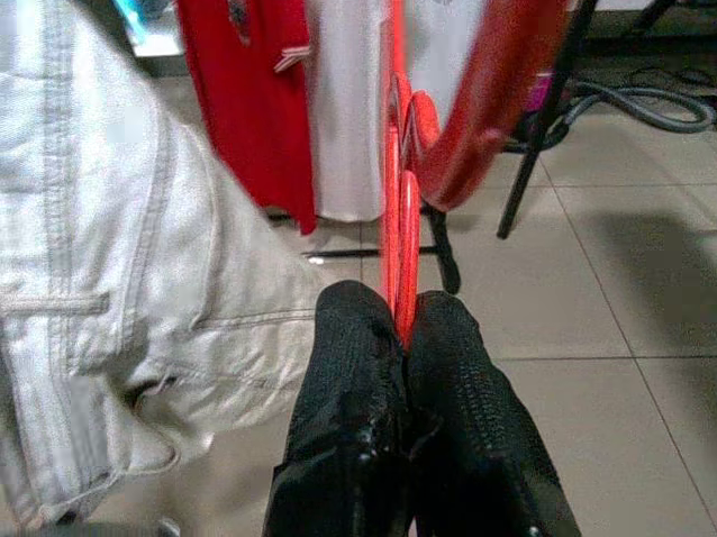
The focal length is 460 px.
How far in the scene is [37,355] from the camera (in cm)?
25.7

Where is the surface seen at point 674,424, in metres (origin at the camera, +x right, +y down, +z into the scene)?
(0.534, 0.263, 0.766)

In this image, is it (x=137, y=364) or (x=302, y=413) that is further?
(x=137, y=364)

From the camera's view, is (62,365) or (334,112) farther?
(334,112)

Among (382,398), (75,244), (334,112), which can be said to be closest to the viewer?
(382,398)

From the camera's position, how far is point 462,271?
971mm

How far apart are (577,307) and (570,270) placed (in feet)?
0.291

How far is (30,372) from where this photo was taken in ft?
0.857

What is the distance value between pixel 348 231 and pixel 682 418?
72.5 cm

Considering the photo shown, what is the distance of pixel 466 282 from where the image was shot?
950 millimetres

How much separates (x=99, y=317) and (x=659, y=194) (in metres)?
1.185

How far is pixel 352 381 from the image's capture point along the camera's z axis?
2.49 inches

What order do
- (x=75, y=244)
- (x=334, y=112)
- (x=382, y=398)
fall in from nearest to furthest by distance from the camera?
(x=382, y=398)
(x=75, y=244)
(x=334, y=112)

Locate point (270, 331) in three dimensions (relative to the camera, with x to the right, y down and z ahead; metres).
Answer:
(-0.071, 0.051, 0.369)

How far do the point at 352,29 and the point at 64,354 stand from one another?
1.948 feet

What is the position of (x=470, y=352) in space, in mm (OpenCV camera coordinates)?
(17, 13, 71)

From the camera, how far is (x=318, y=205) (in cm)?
95.3

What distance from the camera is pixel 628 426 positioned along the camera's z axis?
768 mm

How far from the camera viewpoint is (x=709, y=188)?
1.058 meters

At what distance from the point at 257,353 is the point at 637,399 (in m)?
0.731

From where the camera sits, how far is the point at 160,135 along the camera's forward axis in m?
0.266

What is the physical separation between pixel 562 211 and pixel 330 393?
43.68 inches
